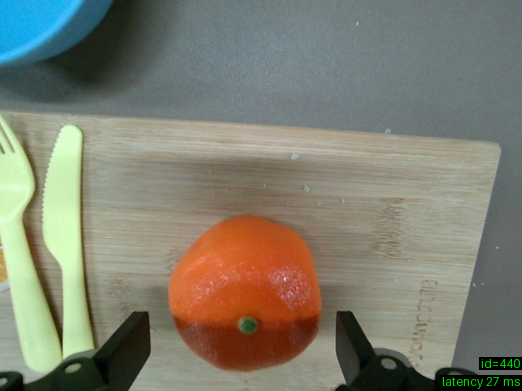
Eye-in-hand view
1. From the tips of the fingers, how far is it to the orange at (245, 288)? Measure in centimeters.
roughly 4.3 cm
